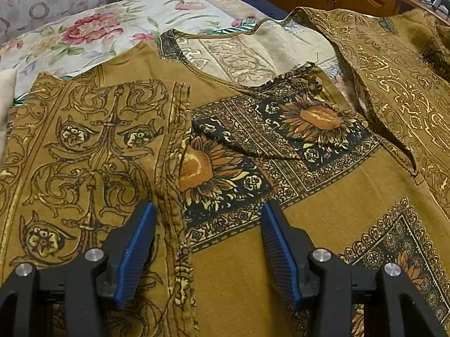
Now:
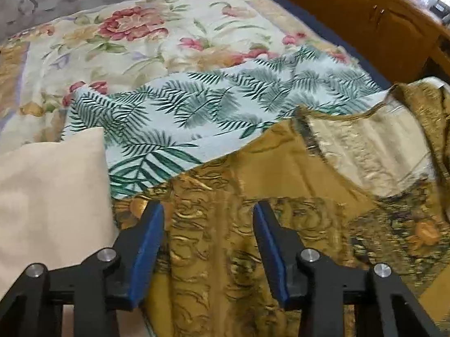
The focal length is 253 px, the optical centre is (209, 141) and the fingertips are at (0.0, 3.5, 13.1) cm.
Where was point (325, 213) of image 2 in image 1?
[160, 90]
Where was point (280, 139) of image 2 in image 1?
[140, 51]
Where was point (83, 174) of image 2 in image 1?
out of view
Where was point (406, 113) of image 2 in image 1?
[310, 31]
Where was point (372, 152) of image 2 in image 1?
[250, 56]
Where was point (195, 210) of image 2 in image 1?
[40, 87]
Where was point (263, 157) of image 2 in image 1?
[124, 66]
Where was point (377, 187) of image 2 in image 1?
[249, 80]
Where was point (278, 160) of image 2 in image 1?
[133, 65]
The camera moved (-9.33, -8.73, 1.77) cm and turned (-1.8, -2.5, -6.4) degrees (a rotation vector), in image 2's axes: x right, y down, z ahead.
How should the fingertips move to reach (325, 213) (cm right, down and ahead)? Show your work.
In image 1: (160, 90)
Lens distortion: too large to triangulate
Depth by eye ≈ 15.1 cm
Right of the camera ≈ 7.7 cm
Down from the camera ≈ 4.9 cm
From the fingertips = (right, down, depth) − fingertips = (7.7, 4.9, 15.1) − (0.0, 3.5, 13.1) = (7.7, 1.4, 2.0) cm
Between the fingers? no
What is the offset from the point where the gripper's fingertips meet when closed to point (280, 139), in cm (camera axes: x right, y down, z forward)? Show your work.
In image 1: (140, 51)
Lens distortion: small
Corrected for the turn = (140, 51) rotated by (1.8, 2.5, 6.4) degrees = (162, 36)
Disparity in x = 162 − 280 = -118 px
Pixels from centre = 162 − 209 = -47 px
Depth = (focal length × move right − pixels from centre × move ahead) / disparity = (253 × (-9.33) − (-47) × 1.77) / (-118) = (-2360.49 − (-83.19)) / (-118) = -2277.3 / (-118) = 19.3 cm
Right of the camera = (x − centre x) × depth / focal length = (280 − 209) × 19.3 / 253 = 5.4 cm
Down from the camera = (y − centre y) × depth / focal length = (139 − 141) × 19.3 / 253 = -0.2 cm
From the fingertips = (right, down, depth) − fingertips = (5.4, -0.2, 19.3) − (0.0, 3.5, 13.1) = (5.4, -3.7, 6.2) cm
Between the fingers? no
